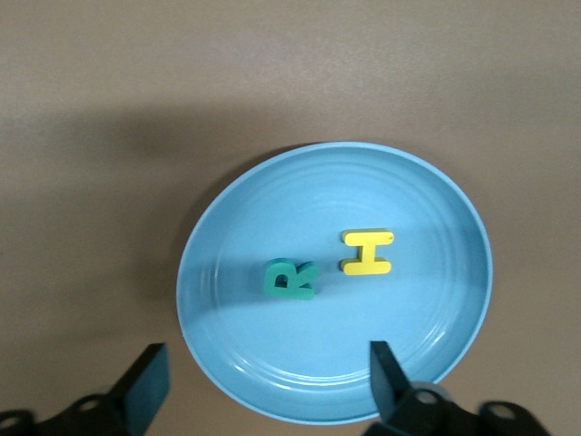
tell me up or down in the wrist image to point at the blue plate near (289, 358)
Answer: down
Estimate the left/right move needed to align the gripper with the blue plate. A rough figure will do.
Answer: right by 1 cm
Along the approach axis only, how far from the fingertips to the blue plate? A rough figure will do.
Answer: 8 cm
